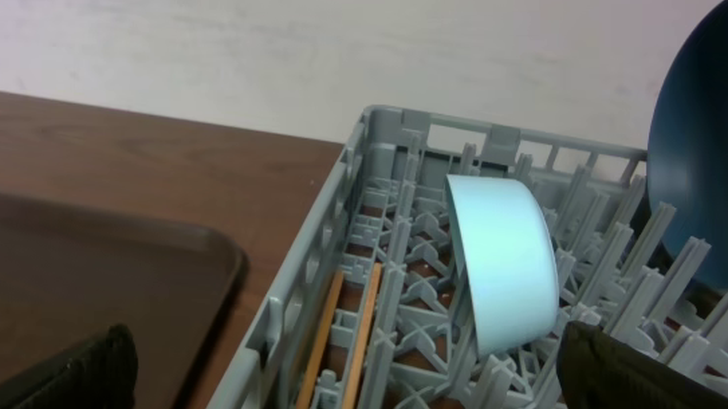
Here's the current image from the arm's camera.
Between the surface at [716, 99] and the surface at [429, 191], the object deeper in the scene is the surface at [429, 191].
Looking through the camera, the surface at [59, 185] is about 16.9in away.
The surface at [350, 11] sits 20.8in from the camera.
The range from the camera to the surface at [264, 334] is 7.7in.
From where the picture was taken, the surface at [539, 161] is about 20.2in away.
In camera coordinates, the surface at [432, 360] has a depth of 11.6in.
